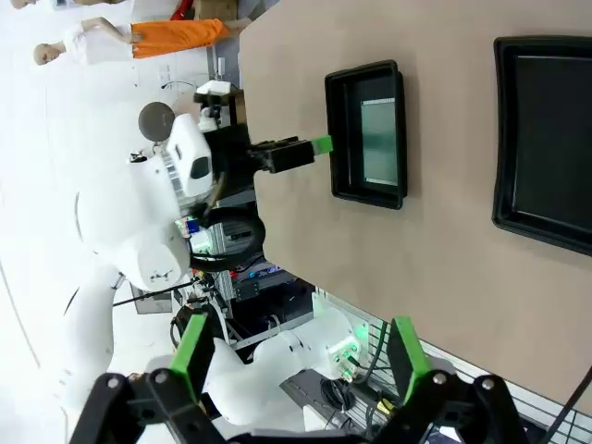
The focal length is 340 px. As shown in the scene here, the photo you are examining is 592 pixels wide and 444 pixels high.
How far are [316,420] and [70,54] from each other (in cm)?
256.2

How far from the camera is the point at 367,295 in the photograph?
0.55m

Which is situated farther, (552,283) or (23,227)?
(23,227)

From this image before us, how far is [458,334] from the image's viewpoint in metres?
0.39

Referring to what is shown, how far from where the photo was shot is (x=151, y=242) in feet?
1.15

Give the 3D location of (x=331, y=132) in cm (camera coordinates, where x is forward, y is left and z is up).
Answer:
(48.2, -5.3, 14.7)

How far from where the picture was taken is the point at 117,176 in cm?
33.2

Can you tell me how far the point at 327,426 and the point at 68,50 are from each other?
259.3 centimetres

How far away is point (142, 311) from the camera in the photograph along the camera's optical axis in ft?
8.85

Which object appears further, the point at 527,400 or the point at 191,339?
the point at 527,400

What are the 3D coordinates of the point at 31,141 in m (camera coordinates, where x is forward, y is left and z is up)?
(2.252, 2.426, 0.819)

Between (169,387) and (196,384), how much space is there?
0.065 ft

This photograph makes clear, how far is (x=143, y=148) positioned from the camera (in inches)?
113.95

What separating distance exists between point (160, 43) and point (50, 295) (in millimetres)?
2500

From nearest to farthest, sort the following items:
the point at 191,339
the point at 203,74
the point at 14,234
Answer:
1. the point at 191,339
2. the point at 14,234
3. the point at 203,74

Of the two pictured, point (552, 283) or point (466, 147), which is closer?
point (552, 283)

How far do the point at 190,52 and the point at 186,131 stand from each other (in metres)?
3.25

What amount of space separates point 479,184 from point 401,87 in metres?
0.15

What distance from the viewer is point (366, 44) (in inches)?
16.29

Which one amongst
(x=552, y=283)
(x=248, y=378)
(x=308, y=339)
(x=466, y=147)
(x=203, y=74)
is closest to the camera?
(x=552, y=283)

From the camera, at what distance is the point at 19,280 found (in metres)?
2.35

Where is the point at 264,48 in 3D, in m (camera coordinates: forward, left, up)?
(0.640, 0.071, 0.394)

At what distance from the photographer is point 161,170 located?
35.2cm
